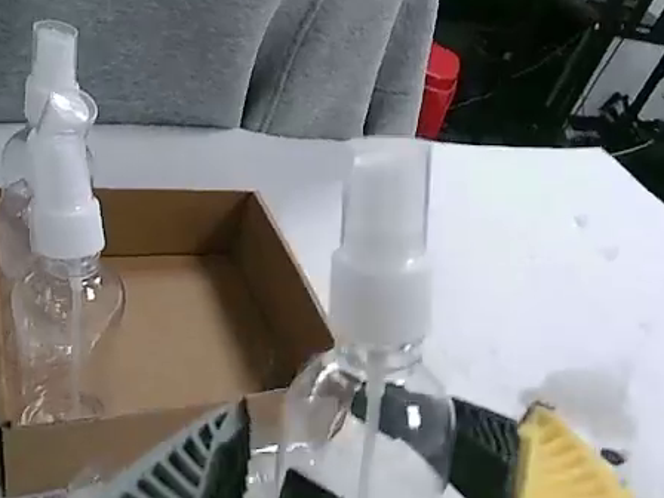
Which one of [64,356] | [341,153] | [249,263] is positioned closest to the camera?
[64,356]

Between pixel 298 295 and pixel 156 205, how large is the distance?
0.096 m

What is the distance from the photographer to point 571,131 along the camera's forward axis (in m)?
1.754

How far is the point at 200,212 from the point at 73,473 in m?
0.157

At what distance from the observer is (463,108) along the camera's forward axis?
165.7cm

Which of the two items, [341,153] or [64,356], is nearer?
[64,356]

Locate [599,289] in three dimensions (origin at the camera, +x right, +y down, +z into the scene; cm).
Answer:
(18.7, 2.9, 48.4)

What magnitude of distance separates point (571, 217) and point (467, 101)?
115.4cm

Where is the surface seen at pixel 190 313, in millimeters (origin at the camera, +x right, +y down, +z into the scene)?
(-74, 34, 344)

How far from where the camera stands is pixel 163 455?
0.106m

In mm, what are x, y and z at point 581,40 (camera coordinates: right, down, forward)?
(509, -425, 1426)

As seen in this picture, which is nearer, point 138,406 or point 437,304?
point 138,406

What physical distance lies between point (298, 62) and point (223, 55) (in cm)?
5.6

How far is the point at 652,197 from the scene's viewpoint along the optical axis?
615mm

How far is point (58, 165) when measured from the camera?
0.220 metres

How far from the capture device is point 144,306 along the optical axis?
338 mm

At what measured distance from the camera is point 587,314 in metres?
0.458

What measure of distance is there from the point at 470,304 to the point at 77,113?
0.276m

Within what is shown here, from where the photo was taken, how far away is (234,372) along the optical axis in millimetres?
326

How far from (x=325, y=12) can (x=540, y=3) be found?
3.797 feet

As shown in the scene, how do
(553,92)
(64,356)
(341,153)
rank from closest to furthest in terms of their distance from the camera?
(64,356), (341,153), (553,92)

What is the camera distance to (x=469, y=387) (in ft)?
1.219

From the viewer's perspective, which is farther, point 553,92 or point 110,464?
point 553,92
